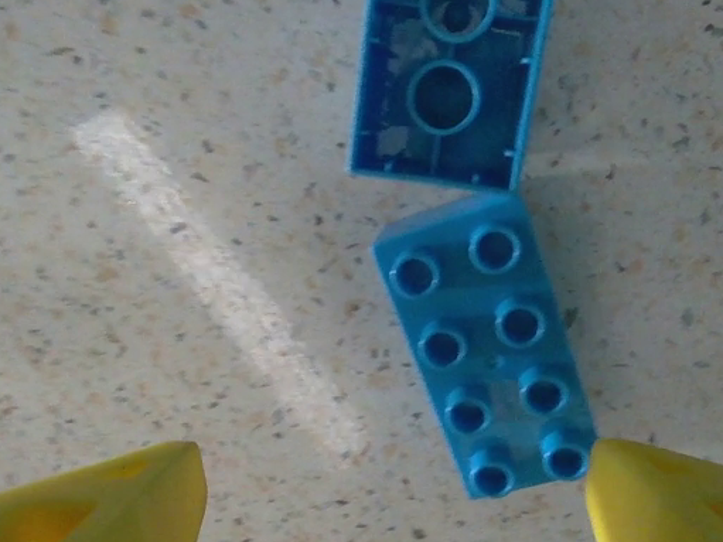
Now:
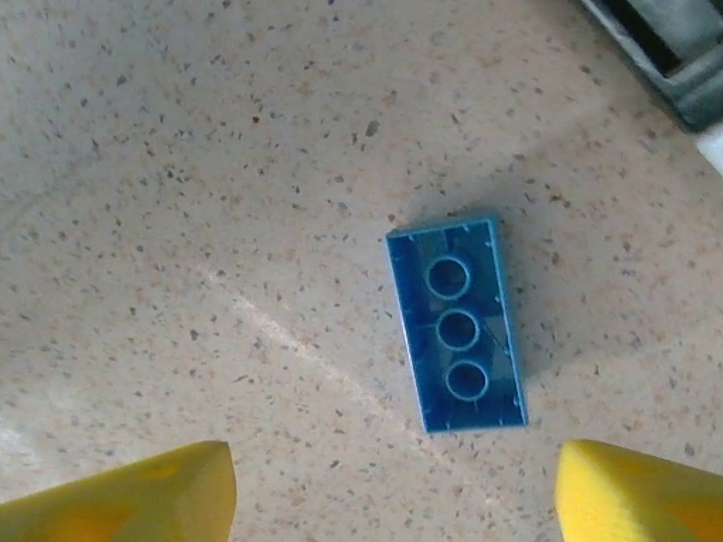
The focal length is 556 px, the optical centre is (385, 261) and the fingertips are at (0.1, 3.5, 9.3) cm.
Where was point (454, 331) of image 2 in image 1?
[448, 7]
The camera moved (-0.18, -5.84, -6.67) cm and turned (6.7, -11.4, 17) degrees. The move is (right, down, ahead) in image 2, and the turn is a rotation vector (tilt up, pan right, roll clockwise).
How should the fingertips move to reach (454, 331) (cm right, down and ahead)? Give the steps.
In image 1: (448, 7)
Lens distortion: small
Without the rotation = (448, 7) rotated by (-6.7, 11.4, -17) degrees = (489, 52)
Shift in y = 52 - 331 = -279 px
Pixels from centre = 52 - 261 = -209 px
Depth = (focal length * move down - pixels from centre * move ahead) / shift = (556 * (-5.84) - (-209) * (-6.67)) / (-279) = (-3247.04 - 1394.03) / (-279) = -4641.07 / (-279) = 16.6 cm
Right of the camera = (x - centre x) * depth / focal length = (454 - 385) * 16.6 / 556 = 2.1 cm
Down from the camera = (y - centre y) * depth / focal length = (331 - 261) * 16.6 / 556 = 2.1 cm
From the fingertips = (right, down, depth) - fingertips = (2.1, 2.1, 16.6) - (0.1, 3.5, 9.3) = (2.0, -1.4, 7.3) cm
Would the fingertips close on that exact spot? no
